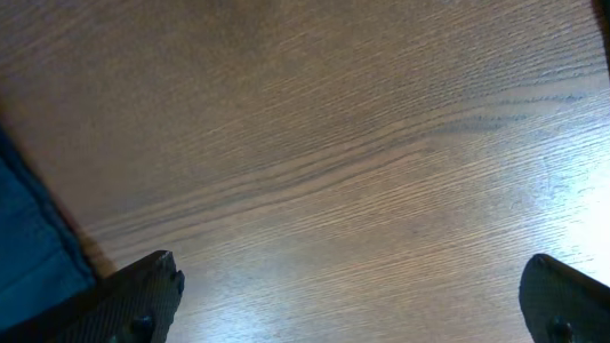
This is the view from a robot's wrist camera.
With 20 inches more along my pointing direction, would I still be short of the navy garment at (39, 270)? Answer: no
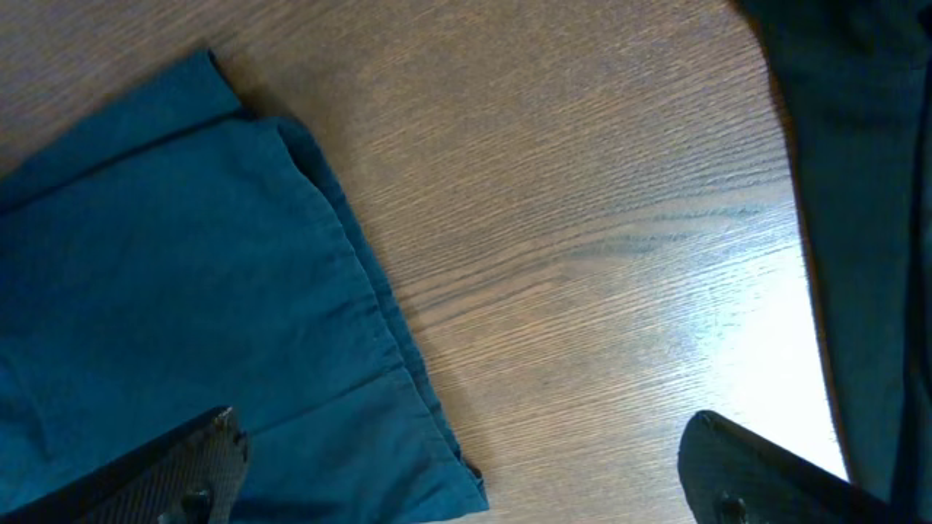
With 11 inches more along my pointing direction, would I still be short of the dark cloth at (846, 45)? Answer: no
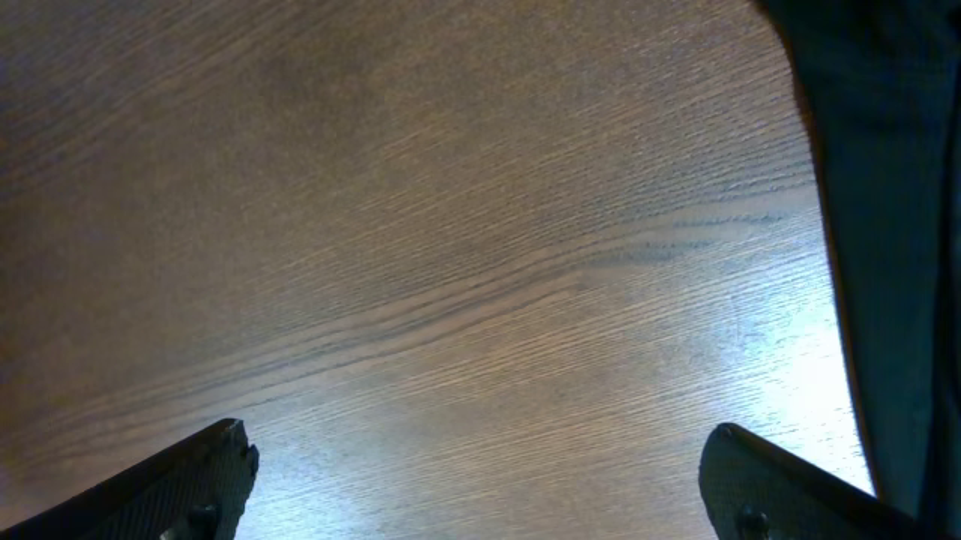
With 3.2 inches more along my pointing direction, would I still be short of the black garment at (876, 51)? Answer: yes
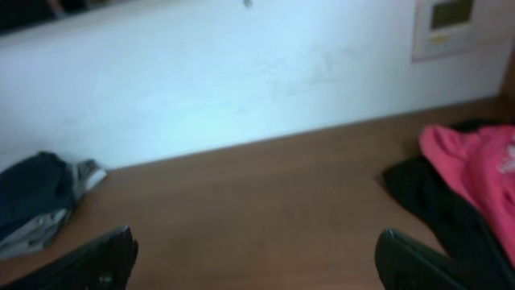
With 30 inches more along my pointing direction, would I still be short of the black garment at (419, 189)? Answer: no
